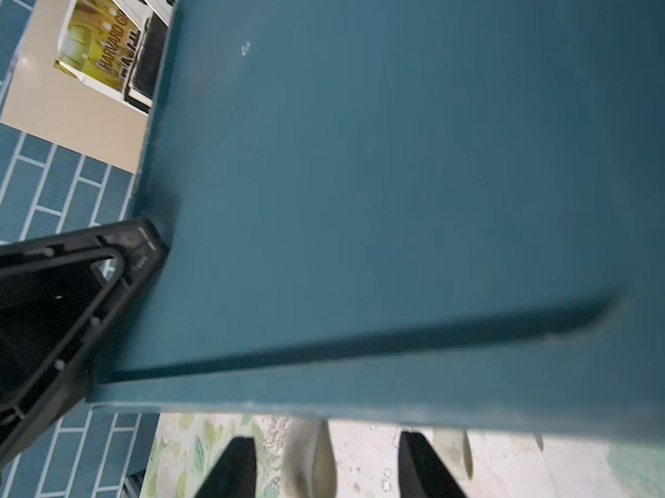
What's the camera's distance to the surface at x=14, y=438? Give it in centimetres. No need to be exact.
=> 11 cm
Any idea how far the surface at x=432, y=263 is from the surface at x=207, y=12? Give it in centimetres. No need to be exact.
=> 17 cm
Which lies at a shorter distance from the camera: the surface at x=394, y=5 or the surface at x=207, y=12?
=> the surface at x=394, y=5
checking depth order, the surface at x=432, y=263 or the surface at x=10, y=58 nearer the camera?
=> the surface at x=432, y=263
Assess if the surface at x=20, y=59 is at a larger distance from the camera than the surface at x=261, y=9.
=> yes
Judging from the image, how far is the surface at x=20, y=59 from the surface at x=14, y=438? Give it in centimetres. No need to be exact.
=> 51 cm
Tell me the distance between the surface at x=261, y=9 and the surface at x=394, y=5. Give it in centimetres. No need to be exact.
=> 8 cm
